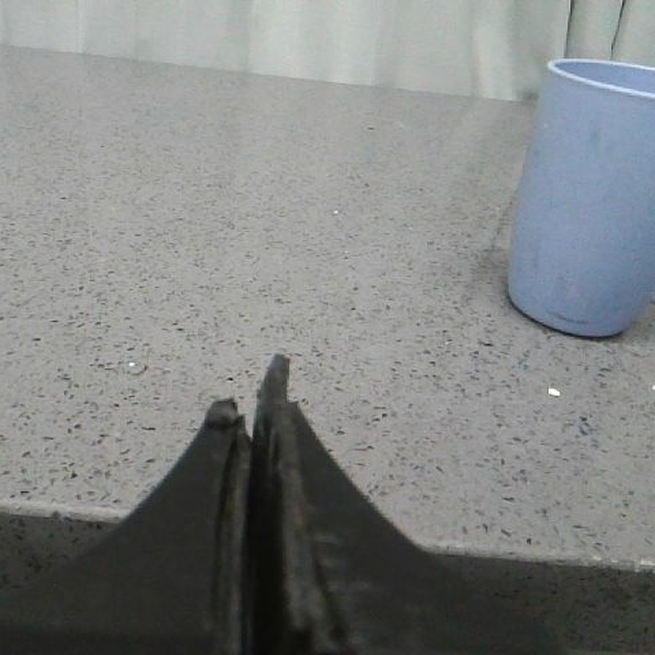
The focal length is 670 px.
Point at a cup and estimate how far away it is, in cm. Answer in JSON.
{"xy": [605, 221], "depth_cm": 26.3}
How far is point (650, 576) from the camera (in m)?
0.188
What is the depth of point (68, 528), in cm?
18.5
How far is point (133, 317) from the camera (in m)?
0.275
